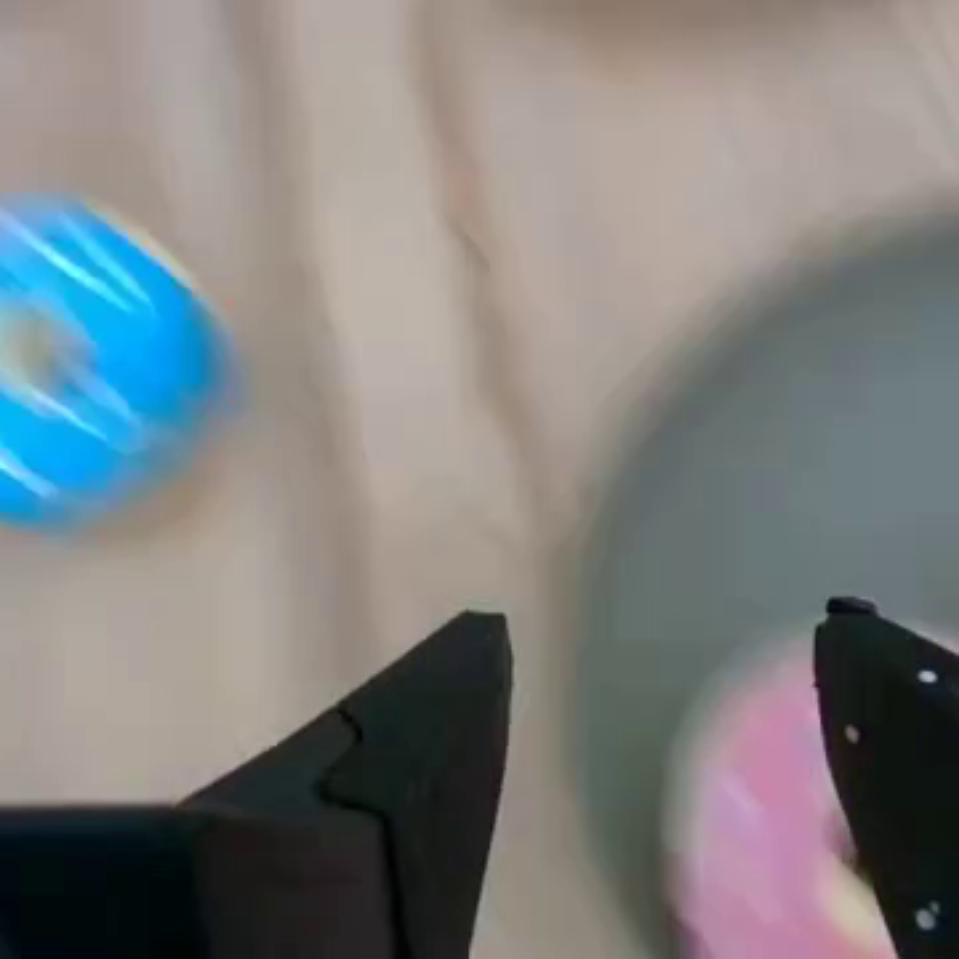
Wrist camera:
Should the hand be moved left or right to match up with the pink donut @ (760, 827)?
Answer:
right
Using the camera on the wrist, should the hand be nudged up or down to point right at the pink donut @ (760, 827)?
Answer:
down
